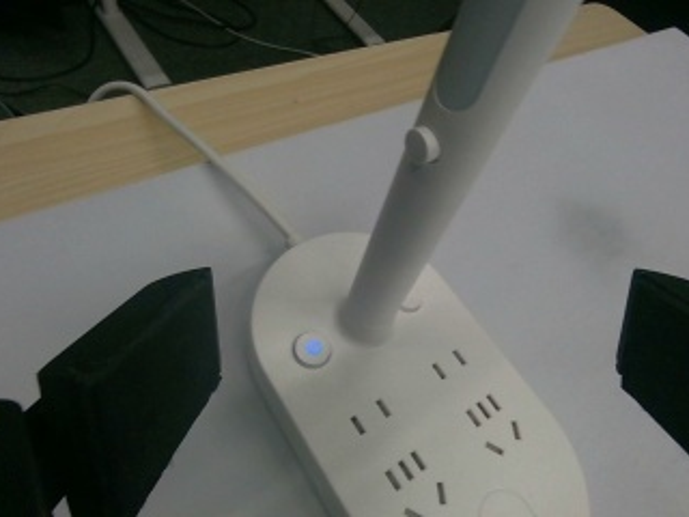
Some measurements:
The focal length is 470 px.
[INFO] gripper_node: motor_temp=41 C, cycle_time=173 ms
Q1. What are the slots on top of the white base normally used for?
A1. Plugging in electrical devices.

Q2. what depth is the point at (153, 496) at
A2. 7 inches

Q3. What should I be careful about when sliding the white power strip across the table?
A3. Don't tug its attached cable.

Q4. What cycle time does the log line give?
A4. 173 ms

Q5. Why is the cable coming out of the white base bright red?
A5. It isn't red; the cable is white.

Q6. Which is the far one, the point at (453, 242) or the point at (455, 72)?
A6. The point at (453, 242)

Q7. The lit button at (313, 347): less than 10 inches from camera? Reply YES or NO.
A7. YES

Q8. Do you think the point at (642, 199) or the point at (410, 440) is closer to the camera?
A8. The point at (410, 440)

